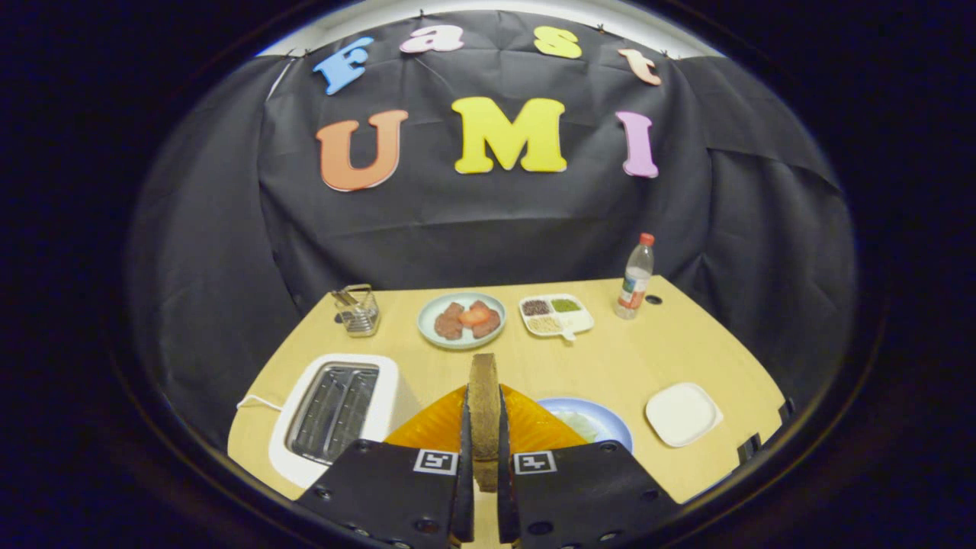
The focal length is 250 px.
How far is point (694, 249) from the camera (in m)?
0.820
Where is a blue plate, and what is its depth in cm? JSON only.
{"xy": [608, 424], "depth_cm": 26.8}
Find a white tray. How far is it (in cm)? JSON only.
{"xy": [574, 321], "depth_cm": 53.6}
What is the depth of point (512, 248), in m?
0.814
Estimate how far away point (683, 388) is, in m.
0.298
